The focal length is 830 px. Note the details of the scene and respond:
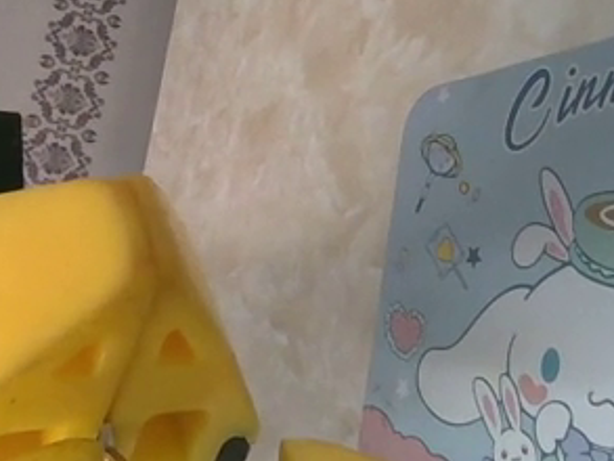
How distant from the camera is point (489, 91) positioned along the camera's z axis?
0.818 ft

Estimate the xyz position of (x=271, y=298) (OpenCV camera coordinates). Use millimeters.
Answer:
(-22, 40, 491)

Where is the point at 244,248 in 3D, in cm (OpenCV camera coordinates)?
(-4.1, 1.1, 53.4)

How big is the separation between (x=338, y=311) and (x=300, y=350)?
0.127 ft

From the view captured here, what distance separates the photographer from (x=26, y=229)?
9.0cm

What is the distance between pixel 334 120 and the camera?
472 millimetres

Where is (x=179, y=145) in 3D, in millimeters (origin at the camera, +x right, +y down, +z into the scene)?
(-106, -70, 676)

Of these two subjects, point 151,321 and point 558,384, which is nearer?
point 151,321

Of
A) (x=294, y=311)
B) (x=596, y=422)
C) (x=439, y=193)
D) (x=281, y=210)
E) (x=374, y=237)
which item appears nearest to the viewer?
(x=596, y=422)

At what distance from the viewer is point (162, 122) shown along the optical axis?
72.5 cm

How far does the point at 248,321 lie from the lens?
1.665ft

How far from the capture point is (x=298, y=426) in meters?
0.44

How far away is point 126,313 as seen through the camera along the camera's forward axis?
8.7cm

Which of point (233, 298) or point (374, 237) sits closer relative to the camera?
point (374, 237)

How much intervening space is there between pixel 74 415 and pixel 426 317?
0.572 feet

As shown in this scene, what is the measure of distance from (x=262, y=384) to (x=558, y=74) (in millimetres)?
296

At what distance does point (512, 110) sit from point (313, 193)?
0.24m

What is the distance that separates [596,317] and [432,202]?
0.232 ft

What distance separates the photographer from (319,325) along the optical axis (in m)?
0.44

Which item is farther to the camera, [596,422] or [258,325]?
[258,325]

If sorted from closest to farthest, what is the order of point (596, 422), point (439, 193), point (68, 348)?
1. point (68, 348)
2. point (596, 422)
3. point (439, 193)

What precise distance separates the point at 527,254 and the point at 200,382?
0.474 feet

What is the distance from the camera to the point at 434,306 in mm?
252
